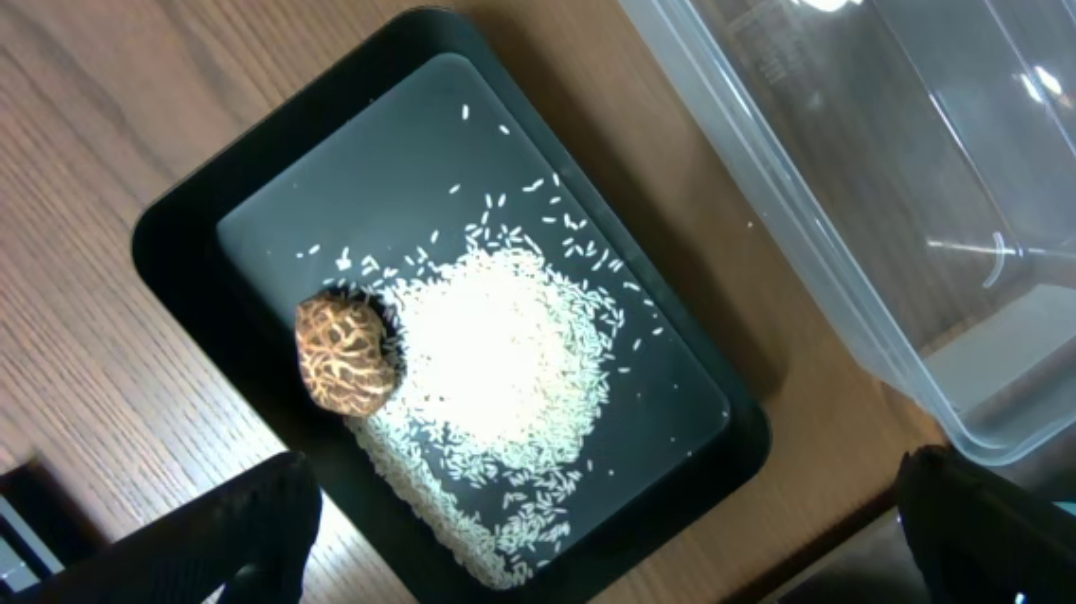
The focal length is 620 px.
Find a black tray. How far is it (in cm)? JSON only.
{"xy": [233, 226], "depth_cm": 31.2}
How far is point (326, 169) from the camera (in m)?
0.312
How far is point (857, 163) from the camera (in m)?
0.332
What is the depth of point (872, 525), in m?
0.345
